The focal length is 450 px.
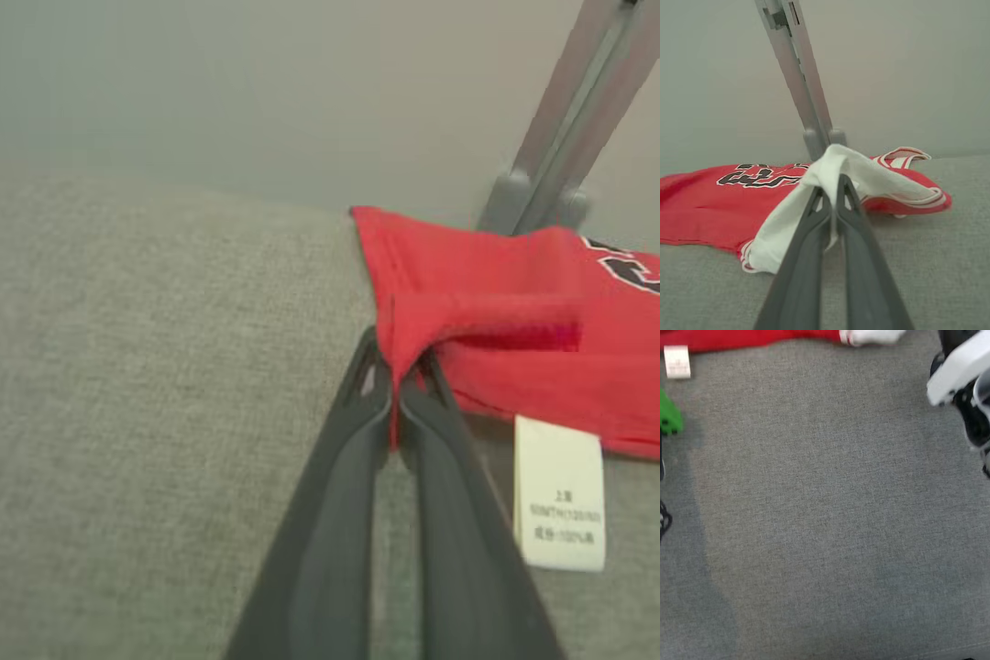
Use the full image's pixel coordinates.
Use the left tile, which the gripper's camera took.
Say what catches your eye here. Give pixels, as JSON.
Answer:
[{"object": "care label", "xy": [560, 494]}]

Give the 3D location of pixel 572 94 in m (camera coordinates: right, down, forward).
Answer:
(0.225, -0.219, 0.381)

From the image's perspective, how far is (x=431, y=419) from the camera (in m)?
0.078

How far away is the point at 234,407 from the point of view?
0.130m

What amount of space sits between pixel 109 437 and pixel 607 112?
469 mm

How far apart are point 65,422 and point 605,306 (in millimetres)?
187

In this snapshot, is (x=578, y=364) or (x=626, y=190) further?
(x=626, y=190)

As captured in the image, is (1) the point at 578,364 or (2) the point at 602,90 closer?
(1) the point at 578,364

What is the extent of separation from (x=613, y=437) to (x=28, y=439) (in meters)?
0.162

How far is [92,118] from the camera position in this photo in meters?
0.481

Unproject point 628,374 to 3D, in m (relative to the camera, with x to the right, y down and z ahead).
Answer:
(0.099, 0.015, 0.136)

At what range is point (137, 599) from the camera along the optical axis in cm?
9.9

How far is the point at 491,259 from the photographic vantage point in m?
0.186

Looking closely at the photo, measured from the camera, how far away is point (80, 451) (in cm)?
11.8

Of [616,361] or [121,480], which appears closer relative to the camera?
[121,480]

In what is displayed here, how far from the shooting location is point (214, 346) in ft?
0.470

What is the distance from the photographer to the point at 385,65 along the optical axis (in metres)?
0.391

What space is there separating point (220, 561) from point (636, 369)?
136 mm
